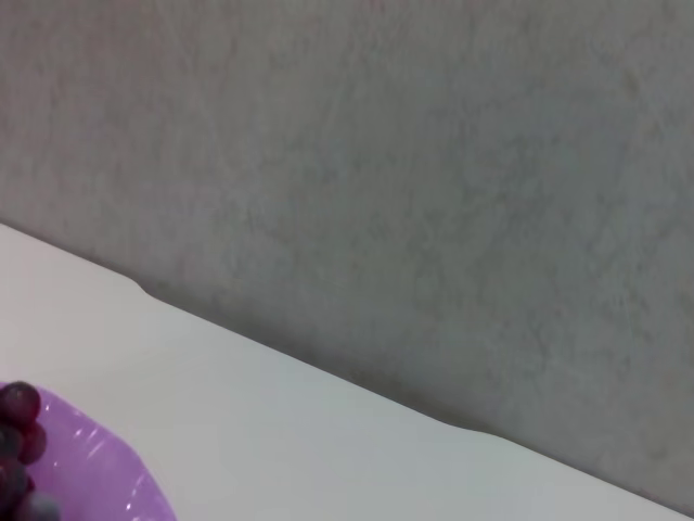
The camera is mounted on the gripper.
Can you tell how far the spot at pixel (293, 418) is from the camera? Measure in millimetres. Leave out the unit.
517

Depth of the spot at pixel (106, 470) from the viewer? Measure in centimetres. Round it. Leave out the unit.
28

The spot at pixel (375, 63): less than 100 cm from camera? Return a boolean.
True

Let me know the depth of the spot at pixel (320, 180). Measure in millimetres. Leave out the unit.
636

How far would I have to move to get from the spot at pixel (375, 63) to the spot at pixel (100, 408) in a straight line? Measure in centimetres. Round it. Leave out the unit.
37

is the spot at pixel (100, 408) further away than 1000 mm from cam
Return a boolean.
False

